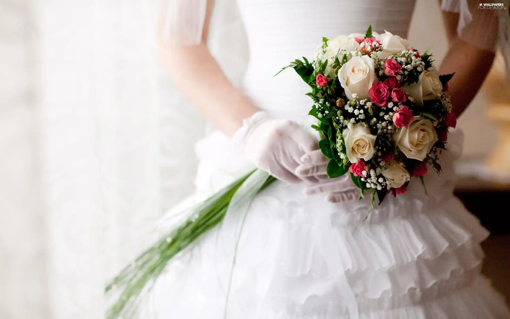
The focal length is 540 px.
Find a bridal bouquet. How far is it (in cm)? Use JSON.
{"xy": [353, 129], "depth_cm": 78.3}
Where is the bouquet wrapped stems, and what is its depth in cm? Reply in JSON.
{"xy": [170, 248], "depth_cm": 92.6}
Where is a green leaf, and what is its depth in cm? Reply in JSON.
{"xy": [301, 69], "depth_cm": 84.7}
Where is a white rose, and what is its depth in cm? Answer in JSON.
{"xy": [416, 138], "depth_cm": 77.5}
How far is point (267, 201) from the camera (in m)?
0.863
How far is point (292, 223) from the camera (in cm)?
83.7
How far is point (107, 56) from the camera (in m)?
1.108
